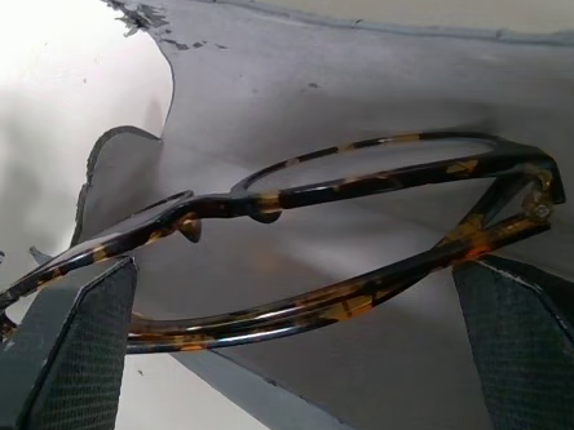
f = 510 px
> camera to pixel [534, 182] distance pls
The estimated depth of pixel [534, 182] from the camera is 3.7 in.
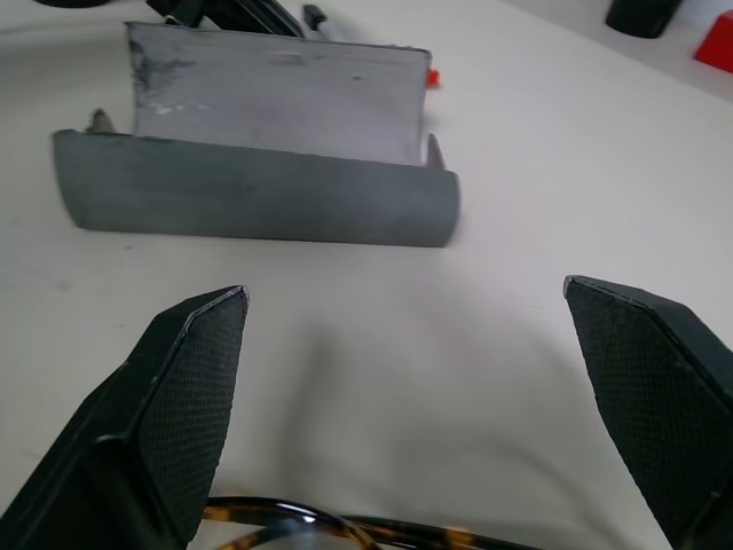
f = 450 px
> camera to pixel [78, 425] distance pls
The estimated depth of pixel [78, 425] from the camera is 2.2 in.
